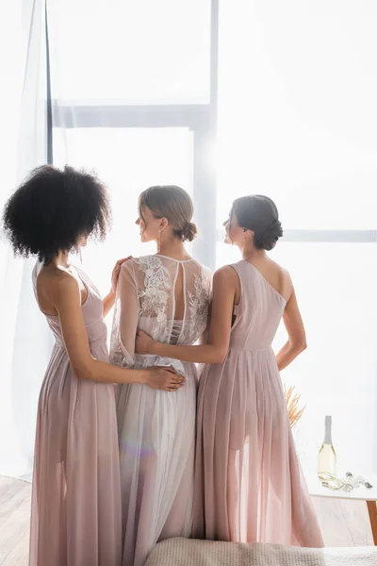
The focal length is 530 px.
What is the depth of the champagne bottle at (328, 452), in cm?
243.8
